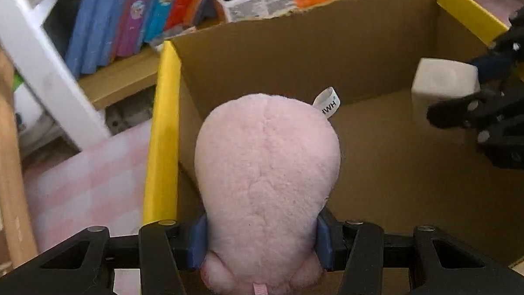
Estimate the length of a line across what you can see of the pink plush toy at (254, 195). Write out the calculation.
True span ≈ 5.0 cm
Edges: (201, 195), (329, 195)
Span in the image = 329 − 201 = 128 px
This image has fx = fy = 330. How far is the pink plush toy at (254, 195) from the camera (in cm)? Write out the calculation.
Distance from the camera = focal length × true span / span in the image = 330 × 5.0 / 128 = 12.9 cm
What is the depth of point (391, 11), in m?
0.224
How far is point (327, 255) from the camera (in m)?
0.097
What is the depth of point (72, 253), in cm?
7.7
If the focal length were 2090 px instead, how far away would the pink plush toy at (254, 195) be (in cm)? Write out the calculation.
Distance from the camera = focal length × true span / span in the image = 2090 × 5.0 / 128 = 81.6 cm
